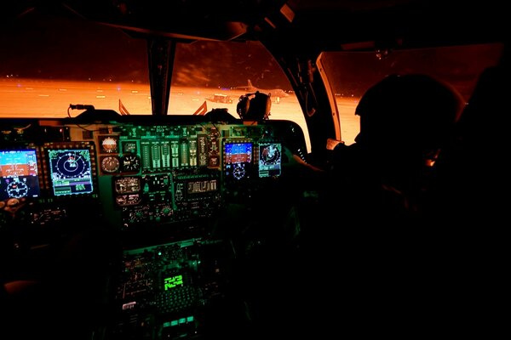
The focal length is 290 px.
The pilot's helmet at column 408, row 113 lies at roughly 77.1 centimetres from the camera.
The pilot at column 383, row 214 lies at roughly 73.4 centimetres from the camera.
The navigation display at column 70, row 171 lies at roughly 136.4 centimetres from the camera.
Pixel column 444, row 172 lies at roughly 68.0 centimetres from the camera.
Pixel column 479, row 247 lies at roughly 62.4 centimetres from the camera.
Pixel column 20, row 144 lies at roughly 128.1 centimetres from the camera.
